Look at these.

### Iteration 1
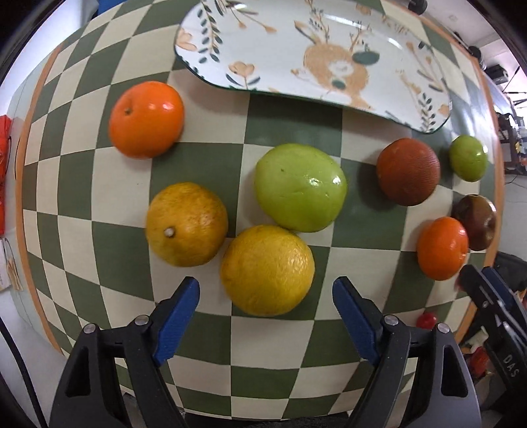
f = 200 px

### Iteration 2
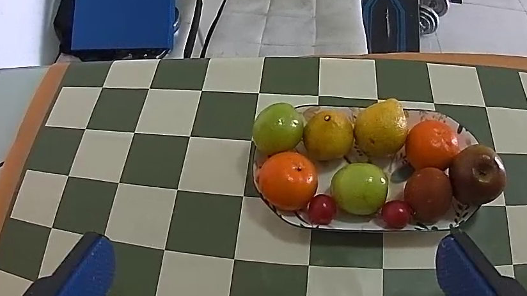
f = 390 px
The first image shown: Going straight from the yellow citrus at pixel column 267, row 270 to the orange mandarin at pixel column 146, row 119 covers four inches.
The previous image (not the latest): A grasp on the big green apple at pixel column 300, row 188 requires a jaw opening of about two inches.
